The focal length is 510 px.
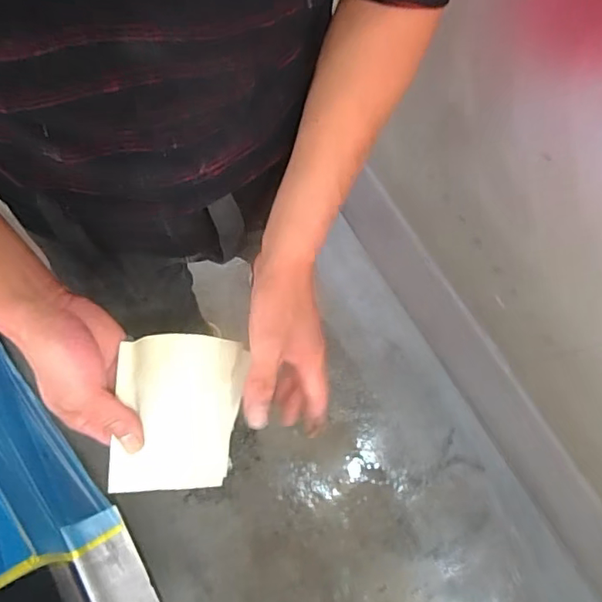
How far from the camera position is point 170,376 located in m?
0.435

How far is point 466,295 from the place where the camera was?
3.448 feet

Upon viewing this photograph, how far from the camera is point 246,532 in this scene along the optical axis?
1396 millimetres

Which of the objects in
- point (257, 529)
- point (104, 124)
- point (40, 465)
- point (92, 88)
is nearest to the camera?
point (92, 88)

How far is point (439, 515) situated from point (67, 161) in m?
1.362

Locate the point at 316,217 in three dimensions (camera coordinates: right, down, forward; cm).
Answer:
(1.3, -6.8, 41.6)

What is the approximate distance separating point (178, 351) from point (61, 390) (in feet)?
0.326

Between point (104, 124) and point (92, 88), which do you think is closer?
point (92, 88)

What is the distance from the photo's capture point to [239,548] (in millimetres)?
1380

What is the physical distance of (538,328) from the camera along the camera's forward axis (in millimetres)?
840

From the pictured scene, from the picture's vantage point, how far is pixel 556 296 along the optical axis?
0.753 metres

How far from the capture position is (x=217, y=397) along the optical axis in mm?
443

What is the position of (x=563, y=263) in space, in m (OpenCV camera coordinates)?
(0.360, -0.051, 0.702)

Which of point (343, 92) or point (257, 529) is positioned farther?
point (257, 529)

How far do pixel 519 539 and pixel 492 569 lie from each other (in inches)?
4.38

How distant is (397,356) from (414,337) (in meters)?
0.072

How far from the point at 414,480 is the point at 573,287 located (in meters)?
0.886

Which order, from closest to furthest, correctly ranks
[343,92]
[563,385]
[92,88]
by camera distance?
1. [92,88]
2. [343,92]
3. [563,385]

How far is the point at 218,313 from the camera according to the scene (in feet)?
4.974

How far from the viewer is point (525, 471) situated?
4.023 feet

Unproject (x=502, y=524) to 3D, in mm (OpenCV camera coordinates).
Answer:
(545, 604, 1386)

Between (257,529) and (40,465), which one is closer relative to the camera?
(40,465)

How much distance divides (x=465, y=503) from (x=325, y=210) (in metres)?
1.255
